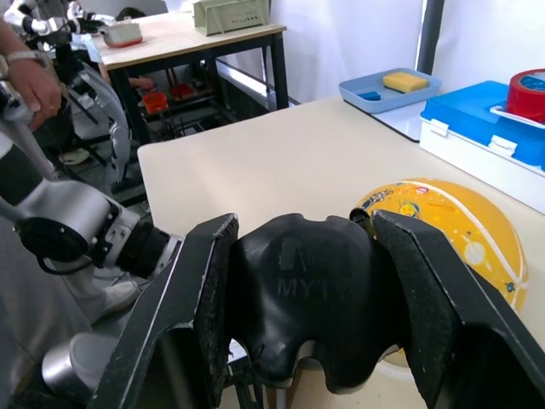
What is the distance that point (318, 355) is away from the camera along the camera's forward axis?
0.232 feet

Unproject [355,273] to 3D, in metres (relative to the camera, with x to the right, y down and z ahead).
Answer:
(0.019, 0.017, 0.077)

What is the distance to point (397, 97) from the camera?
2.597 feet

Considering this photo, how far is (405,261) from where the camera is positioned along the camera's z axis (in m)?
0.076

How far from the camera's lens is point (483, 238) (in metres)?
0.267

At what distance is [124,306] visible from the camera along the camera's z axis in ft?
4.133

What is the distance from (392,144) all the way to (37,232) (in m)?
0.622

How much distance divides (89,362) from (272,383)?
1.602 ft

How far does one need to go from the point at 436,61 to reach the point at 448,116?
523mm

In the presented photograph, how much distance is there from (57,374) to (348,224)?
0.503m

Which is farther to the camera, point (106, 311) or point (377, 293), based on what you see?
point (106, 311)

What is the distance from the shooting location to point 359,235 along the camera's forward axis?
3.41 inches

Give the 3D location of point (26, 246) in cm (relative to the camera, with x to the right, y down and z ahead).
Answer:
(-24.9, 4.5, 33.0)

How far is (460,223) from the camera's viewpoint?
273 mm

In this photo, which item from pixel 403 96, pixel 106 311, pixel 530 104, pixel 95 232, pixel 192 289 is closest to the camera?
pixel 192 289

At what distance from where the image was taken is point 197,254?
7.3 centimetres

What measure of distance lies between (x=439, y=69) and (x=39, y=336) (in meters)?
1.285

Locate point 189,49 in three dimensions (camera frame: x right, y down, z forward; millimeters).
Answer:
(-335, -597, 1306)

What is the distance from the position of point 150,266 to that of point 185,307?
1.078ft

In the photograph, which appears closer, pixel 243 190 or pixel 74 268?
pixel 74 268

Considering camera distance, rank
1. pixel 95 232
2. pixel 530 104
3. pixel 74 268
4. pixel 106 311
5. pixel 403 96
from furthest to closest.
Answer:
pixel 106 311, pixel 403 96, pixel 530 104, pixel 74 268, pixel 95 232

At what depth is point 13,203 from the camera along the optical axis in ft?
1.032

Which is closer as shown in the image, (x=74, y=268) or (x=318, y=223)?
(x=318, y=223)
